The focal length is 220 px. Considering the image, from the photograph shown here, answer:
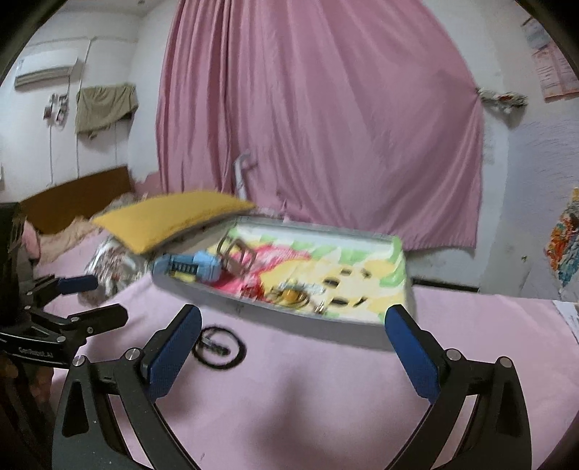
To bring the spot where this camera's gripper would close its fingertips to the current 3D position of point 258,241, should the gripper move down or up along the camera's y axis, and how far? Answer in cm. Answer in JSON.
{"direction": "up", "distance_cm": 4.1}

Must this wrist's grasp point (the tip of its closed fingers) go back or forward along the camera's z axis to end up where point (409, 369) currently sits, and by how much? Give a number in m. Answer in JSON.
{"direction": "back", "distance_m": 0.058}

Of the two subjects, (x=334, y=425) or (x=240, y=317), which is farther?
(x=240, y=317)

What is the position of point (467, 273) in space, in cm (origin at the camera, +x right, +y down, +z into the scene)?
(117.2, 19.5, 112.7)

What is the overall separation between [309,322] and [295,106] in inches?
51.57

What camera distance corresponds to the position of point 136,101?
162.5cm

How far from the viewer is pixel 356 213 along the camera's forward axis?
50.10 inches

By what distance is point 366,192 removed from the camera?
1.192 meters

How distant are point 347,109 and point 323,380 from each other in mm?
1242

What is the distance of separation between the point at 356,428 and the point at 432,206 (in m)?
1.253

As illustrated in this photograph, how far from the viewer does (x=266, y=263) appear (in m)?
0.358

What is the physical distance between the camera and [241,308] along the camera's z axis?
0.226 m

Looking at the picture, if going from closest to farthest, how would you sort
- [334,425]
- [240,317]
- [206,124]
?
[334,425] → [240,317] → [206,124]

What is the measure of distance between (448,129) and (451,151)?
0.120 m

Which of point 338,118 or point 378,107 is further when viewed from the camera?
point 338,118

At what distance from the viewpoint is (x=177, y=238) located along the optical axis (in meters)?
0.664

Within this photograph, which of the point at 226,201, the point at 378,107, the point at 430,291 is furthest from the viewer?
the point at 378,107

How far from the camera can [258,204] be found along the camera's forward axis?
1484 millimetres

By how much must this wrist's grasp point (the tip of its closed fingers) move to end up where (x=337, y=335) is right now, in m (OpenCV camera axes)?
(0.043, 0.051, 0.068)

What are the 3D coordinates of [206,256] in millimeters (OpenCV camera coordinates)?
(-116, 18, 290)

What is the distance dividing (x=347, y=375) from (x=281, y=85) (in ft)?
4.710

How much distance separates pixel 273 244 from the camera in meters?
0.426

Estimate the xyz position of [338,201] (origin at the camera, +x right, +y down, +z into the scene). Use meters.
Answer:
(0.279, -0.250, 1.293)

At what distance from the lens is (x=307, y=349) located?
201 mm

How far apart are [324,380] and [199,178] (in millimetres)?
1751

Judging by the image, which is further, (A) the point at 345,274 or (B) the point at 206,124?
(B) the point at 206,124

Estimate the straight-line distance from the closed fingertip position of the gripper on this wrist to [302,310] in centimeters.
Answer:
12.5
